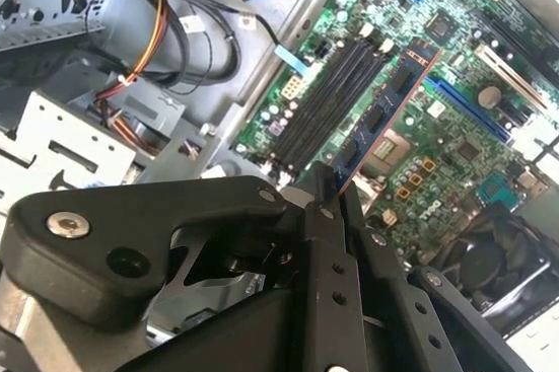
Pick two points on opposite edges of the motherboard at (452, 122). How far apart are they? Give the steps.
Physical span ≈ 25.2 cm
Edges: (311, 29), (542, 182)
Span in pixels = √((542 − 311)² + (182 − 29)²) = 277 px
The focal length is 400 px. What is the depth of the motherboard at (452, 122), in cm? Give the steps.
Distance = focal length × physical span / span in pixels = 400 × 25.2 / 277 = 36.4 cm
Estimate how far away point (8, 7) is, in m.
0.23
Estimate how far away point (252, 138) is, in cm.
38.1
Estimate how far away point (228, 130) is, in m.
0.38
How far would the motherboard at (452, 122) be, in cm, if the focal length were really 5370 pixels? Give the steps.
Distance = focal length × physical span / span in pixels = 5370 × 25.2 / 277 = 488.5 cm
